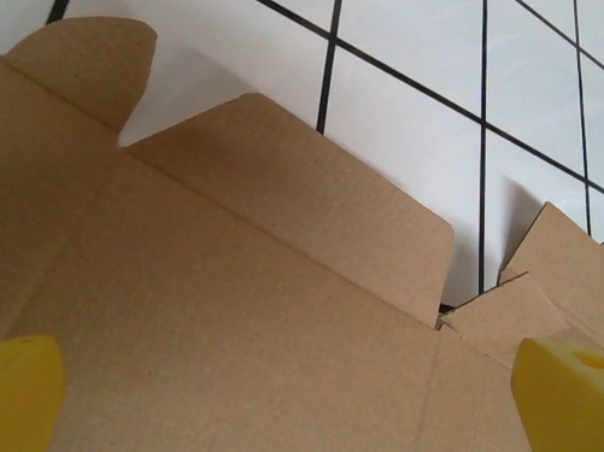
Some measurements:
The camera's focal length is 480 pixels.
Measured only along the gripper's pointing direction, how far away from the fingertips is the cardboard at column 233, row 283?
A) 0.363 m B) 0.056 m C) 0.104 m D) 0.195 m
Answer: B)
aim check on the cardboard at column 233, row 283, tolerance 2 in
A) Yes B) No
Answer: A)
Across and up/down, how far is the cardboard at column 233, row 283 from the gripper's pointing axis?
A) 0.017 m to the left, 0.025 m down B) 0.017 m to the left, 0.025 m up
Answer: A)
